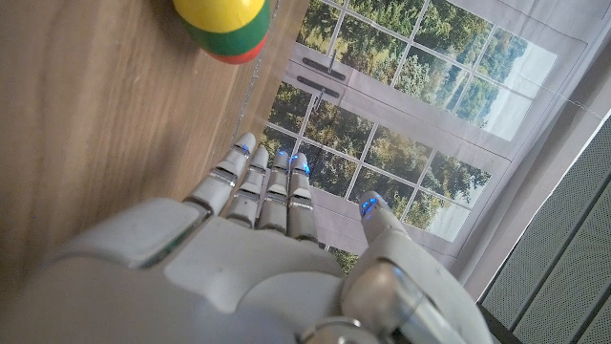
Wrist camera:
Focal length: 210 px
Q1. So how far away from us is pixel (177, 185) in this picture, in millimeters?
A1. 231mm.

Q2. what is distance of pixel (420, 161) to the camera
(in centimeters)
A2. 64.3cm.

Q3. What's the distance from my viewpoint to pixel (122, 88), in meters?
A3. 0.124m.

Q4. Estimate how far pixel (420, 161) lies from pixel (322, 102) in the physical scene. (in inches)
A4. 13.2in.

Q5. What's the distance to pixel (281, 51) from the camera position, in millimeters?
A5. 453mm.

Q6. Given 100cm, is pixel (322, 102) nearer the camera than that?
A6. Yes.

